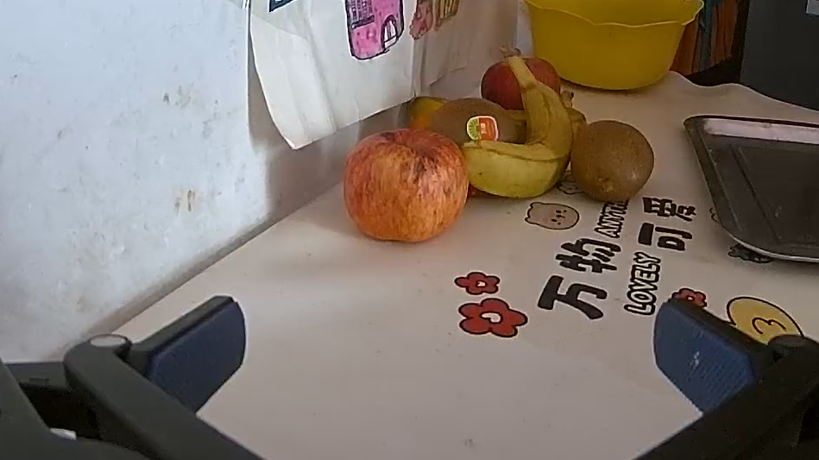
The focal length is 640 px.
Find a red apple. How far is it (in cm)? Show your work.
Position in the image: (402, 178)
Edges: (343, 185), (469, 185)
Apparent size = 469 - 343 = 126 px
True size ~ 6.6 cm
Distance = focal length * true size / apparent size = 640 * 6.6 / 126 = 33.5 cm
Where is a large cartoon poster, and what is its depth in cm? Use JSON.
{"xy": [364, 7], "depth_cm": 41.8}
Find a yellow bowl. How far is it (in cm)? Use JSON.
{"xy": [608, 34], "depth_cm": 65.1}
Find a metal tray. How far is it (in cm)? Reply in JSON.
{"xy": [796, 190], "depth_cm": 45.9}
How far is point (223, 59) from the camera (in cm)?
29.7
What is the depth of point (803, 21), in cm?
191.0
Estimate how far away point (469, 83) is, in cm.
67.7
